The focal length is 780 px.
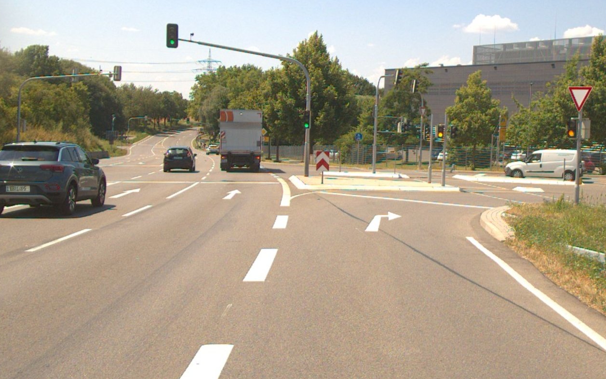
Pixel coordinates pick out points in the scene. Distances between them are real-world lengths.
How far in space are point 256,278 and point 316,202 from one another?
13.2 metres

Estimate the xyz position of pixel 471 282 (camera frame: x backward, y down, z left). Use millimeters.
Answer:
(-9090, 1044, -1983)

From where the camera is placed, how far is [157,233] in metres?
14.3

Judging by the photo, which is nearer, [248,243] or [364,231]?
[248,243]

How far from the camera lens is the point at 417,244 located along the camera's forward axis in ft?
41.0

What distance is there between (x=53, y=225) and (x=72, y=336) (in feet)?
30.7

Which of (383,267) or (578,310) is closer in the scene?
(578,310)

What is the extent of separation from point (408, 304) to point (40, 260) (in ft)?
17.7

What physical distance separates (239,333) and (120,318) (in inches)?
48.3

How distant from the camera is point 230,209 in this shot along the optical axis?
19702mm

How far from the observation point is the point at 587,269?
935 cm

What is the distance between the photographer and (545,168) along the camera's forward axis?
152ft

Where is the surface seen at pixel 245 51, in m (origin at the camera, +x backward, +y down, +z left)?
(-36.90, -6.22, 2.73)

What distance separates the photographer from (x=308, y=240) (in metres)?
13.1

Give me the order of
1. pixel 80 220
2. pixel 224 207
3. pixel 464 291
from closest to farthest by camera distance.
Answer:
1. pixel 464 291
2. pixel 80 220
3. pixel 224 207

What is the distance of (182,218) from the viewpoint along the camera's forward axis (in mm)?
17108

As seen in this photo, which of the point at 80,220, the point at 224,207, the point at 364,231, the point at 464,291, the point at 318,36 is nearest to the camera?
the point at 464,291

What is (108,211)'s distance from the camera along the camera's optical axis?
1871 cm

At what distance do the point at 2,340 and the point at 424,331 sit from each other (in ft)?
11.0

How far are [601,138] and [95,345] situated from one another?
54977 millimetres

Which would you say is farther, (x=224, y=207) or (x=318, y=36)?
(x=318, y=36)

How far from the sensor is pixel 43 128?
249 ft

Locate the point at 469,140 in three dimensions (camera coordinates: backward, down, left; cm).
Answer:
(-6026, -369, -1306)
